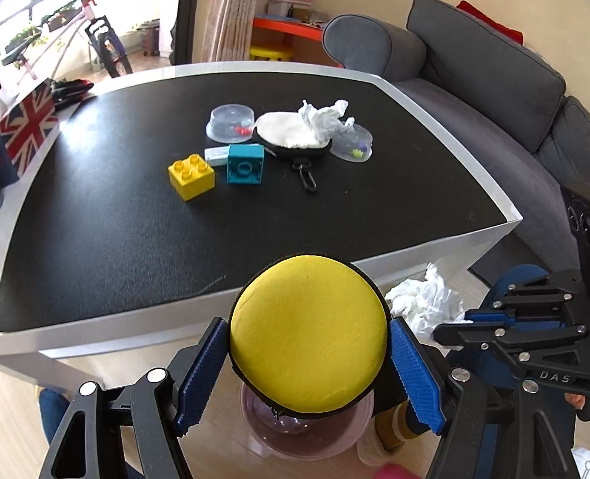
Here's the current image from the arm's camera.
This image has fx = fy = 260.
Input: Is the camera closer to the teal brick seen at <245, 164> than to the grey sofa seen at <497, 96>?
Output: yes
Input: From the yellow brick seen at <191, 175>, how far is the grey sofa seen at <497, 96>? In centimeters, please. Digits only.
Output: 120.2
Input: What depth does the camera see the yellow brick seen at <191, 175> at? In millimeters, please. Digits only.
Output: 202
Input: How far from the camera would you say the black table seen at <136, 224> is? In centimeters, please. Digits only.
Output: 18.8
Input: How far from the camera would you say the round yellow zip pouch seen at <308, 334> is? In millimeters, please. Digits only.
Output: 103
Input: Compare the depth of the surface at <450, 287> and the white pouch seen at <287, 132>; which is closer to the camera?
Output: white pouch seen at <287, 132>
